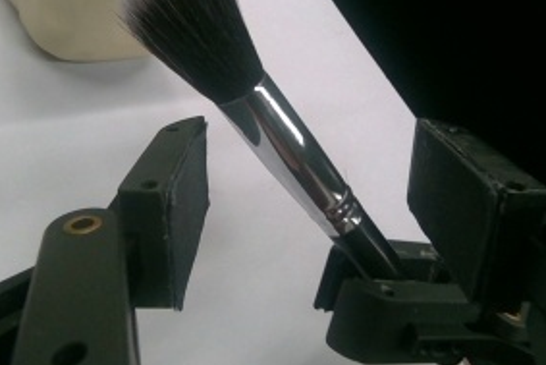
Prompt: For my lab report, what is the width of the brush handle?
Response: 12 millimetres

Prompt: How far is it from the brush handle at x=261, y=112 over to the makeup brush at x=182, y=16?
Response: 27 millimetres

